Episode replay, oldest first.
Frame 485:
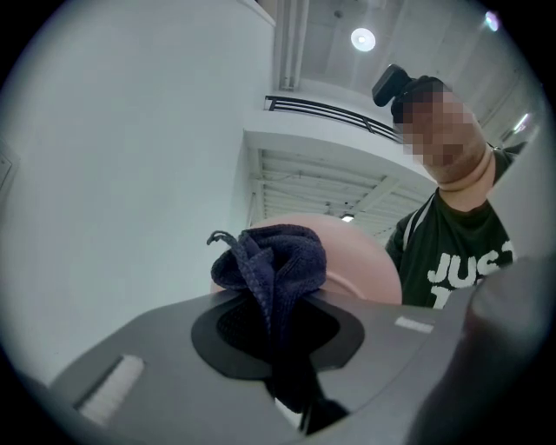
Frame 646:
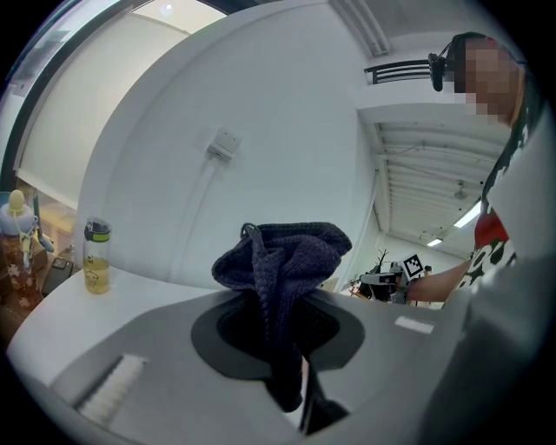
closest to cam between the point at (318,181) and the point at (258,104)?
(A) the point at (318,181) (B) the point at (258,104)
(B) the point at (258,104)
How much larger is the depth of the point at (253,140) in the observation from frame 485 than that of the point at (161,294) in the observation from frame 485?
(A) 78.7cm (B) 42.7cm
(A) 78.7cm
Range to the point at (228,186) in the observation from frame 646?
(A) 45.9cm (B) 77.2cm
(A) 45.9cm
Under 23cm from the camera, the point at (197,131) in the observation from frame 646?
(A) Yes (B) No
(B) No
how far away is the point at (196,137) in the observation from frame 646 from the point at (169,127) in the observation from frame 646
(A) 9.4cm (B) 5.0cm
(A) 9.4cm
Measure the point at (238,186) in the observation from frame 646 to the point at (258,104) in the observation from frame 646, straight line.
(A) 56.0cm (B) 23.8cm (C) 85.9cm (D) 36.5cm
(D) 36.5cm
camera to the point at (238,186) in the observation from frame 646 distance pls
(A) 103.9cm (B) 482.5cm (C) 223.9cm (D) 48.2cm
(D) 48.2cm
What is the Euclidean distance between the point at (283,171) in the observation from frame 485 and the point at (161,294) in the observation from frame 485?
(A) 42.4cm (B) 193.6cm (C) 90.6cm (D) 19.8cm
(B) 193.6cm
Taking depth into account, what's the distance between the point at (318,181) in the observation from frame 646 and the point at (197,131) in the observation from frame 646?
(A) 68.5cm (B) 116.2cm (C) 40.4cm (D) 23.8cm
(A) 68.5cm
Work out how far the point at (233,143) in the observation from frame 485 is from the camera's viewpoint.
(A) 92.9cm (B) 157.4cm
(A) 92.9cm
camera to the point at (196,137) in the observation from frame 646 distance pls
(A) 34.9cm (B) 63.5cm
(A) 34.9cm
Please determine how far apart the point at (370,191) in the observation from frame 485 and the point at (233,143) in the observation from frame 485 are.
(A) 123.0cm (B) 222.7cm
(B) 222.7cm
